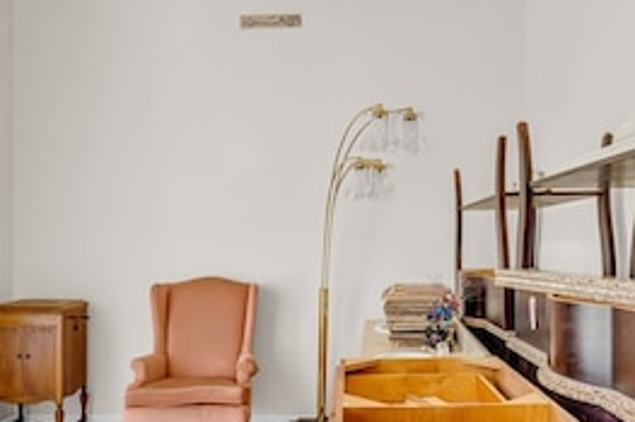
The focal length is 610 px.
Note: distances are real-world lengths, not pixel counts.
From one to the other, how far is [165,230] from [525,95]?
94.8 inches

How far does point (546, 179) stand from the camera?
1563 millimetres

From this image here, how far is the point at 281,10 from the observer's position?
397 cm

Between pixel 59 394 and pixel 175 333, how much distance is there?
69 centimetres

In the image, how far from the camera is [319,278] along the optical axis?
3811 mm

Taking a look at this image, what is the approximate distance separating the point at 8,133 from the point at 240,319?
1897 millimetres

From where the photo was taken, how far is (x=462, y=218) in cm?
365

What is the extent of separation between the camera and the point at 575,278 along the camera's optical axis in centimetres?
146

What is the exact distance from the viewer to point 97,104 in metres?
4.02

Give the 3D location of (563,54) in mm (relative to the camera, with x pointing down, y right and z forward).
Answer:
(-804, 1289, 3179)

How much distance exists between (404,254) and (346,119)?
92cm

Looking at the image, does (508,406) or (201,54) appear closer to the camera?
(508,406)

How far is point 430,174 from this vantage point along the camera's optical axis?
12.5 feet

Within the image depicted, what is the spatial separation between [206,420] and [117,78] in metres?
2.24

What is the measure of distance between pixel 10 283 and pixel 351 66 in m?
2.56

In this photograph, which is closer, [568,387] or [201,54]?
[568,387]

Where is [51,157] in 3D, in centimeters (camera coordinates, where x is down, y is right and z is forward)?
(-32, -168, 403)

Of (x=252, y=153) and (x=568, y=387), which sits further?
(x=252, y=153)

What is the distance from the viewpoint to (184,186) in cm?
394

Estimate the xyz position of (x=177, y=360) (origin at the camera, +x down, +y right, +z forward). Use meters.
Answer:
(0.88, -0.80, 3.56)

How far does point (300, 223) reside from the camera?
152 inches
